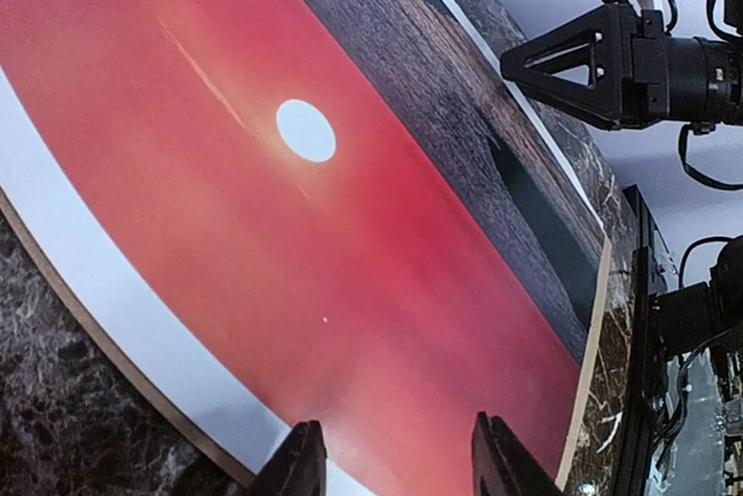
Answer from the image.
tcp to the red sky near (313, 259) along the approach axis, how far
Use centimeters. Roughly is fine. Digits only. 5
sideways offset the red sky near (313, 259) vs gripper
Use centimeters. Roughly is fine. left 3
